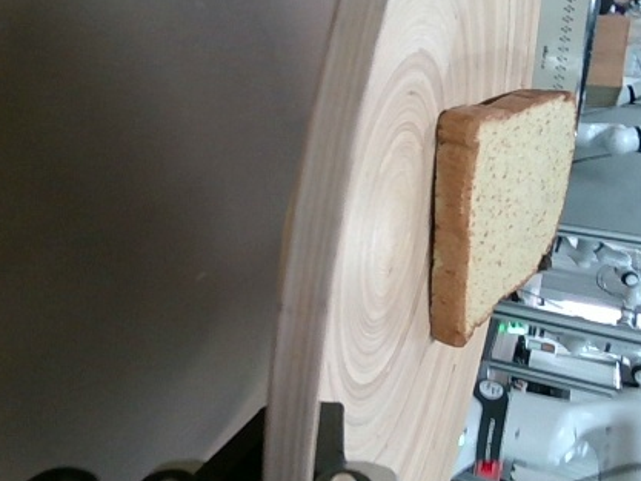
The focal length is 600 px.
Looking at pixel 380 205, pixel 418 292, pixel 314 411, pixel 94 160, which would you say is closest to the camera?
pixel 314 411

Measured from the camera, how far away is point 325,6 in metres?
0.420

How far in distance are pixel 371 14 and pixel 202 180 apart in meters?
0.225

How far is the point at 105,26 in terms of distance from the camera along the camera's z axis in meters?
0.235

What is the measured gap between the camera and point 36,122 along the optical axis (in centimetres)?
21.4

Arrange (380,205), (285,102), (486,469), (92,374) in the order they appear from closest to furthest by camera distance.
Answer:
(380,205) < (92,374) < (285,102) < (486,469)

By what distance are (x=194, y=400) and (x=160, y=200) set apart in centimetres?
12.8

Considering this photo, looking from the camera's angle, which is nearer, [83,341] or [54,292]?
[54,292]

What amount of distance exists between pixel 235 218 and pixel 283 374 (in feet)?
0.824

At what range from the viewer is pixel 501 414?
923mm

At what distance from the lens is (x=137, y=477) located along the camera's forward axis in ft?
1.021

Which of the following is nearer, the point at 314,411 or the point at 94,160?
the point at 314,411

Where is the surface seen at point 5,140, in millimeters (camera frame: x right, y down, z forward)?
(-108, -34, 203)

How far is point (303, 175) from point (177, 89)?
19.7cm

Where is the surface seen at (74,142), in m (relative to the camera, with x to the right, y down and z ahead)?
(-0.096, -0.039, 0.232)

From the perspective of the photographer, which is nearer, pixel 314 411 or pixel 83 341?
pixel 314 411

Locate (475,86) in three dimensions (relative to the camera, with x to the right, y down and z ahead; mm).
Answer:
(61, -60, 229)

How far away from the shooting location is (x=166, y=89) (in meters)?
0.277

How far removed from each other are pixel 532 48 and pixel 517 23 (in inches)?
1.72

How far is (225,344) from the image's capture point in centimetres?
37.1

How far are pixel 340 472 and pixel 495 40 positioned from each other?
0.183 meters

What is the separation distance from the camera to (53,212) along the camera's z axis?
0.228 meters

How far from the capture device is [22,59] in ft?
0.667
